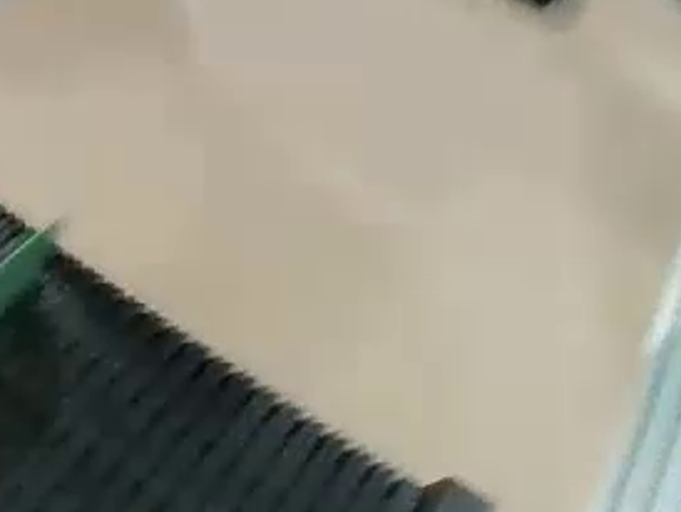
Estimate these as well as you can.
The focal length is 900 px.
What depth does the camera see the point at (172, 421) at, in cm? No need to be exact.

47cm

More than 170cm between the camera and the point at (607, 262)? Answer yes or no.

no

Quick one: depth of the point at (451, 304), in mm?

615mm

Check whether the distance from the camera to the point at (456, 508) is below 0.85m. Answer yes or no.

yes

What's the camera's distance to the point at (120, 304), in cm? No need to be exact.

51cm

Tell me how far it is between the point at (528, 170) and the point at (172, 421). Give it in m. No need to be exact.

0.40m

